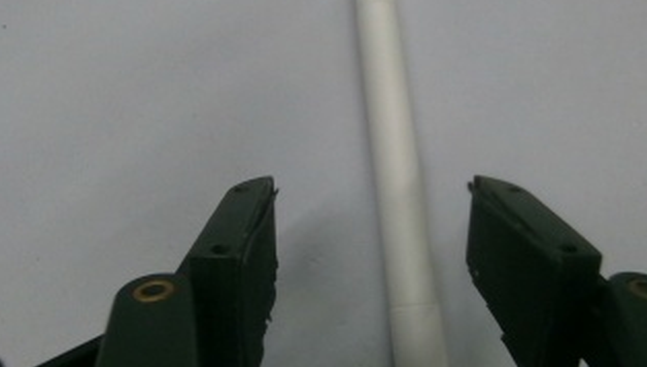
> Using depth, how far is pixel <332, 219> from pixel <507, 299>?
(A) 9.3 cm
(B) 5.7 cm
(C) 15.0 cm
B
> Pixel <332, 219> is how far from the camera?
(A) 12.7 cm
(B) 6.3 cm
A
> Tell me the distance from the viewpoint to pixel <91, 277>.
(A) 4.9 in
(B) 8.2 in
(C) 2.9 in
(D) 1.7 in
A
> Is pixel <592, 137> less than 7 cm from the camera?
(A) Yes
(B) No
B
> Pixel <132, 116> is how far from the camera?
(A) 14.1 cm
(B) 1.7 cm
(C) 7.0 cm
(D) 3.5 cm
A
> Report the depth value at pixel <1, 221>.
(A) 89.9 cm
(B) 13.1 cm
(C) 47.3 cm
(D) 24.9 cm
B
